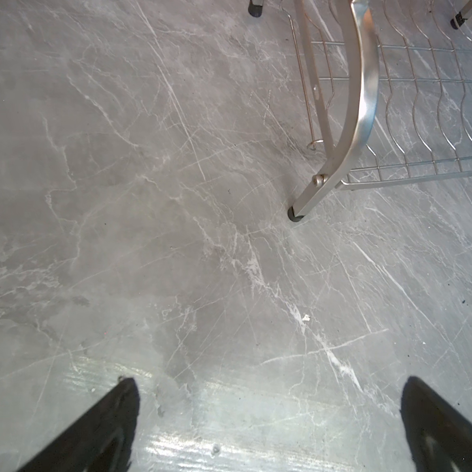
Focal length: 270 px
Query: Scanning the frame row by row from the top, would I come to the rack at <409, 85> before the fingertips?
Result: Yes
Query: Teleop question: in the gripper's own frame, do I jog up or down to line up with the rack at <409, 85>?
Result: Up
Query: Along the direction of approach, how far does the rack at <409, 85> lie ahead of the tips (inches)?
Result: Roughly 13.4in
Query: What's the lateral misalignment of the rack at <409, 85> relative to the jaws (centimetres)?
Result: Right by 18.6cm
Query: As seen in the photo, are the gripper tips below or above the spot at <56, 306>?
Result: Below
